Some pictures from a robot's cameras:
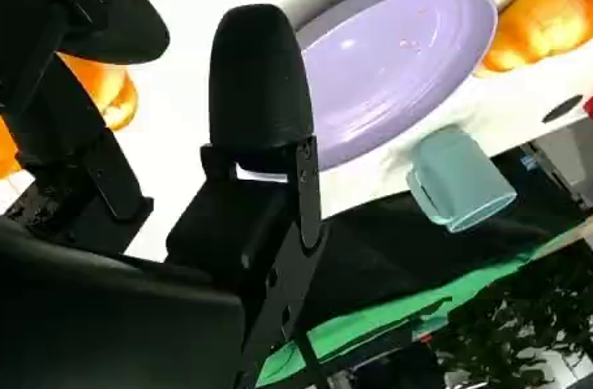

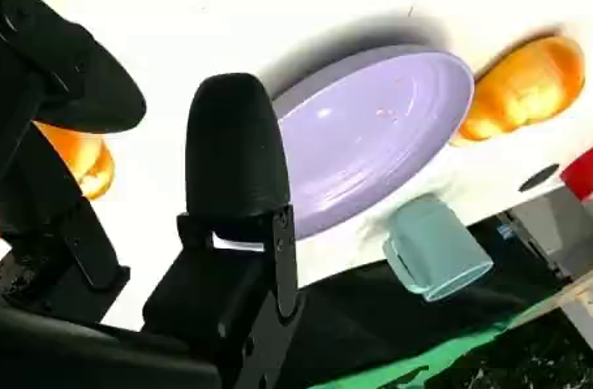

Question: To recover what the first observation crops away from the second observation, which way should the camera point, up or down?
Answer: up

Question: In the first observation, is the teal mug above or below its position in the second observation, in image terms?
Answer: above

